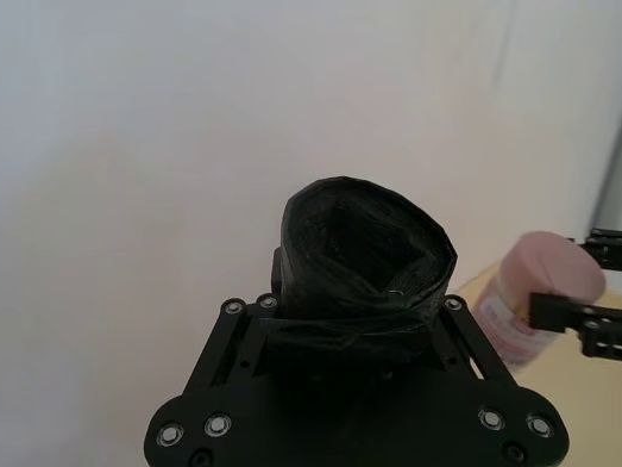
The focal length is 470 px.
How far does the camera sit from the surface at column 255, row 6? From the lens, the surface at column 255, row 6 is about 250 millimeters away.
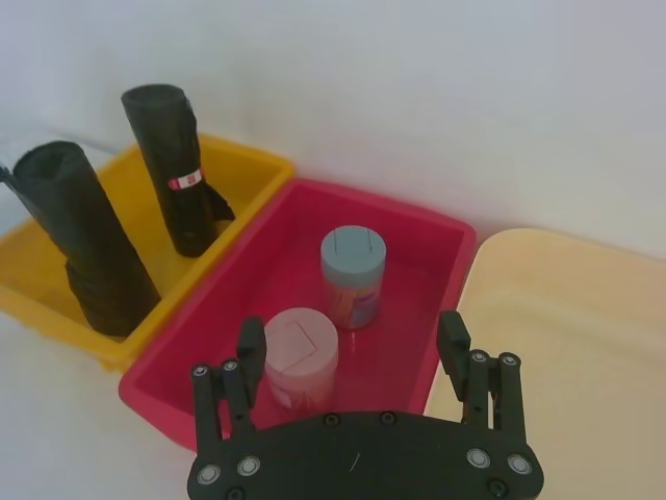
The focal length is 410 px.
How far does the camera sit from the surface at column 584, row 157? From the lens, the surface at column 584, row 157 is about 294 millimeters away.
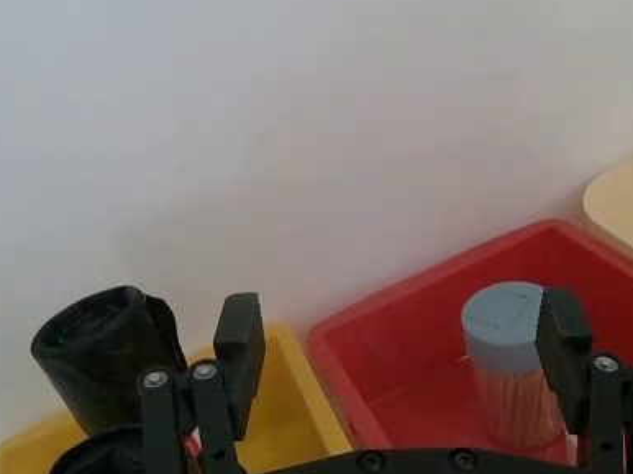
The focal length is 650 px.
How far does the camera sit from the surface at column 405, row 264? From the lens, the surface at column 405, row 264 is about 413 millimeters away.
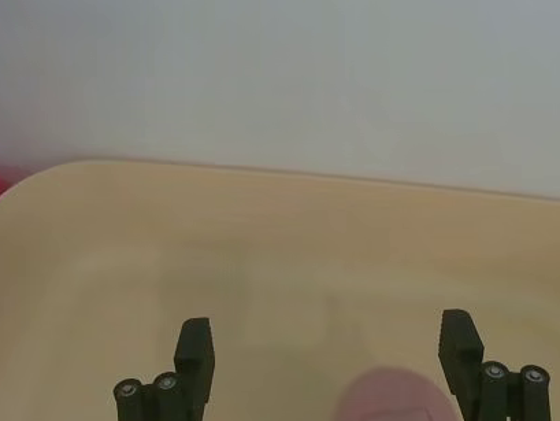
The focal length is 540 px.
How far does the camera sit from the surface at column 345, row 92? From the lens, the surface at column 345, row 92 is about 262 millimeters away.
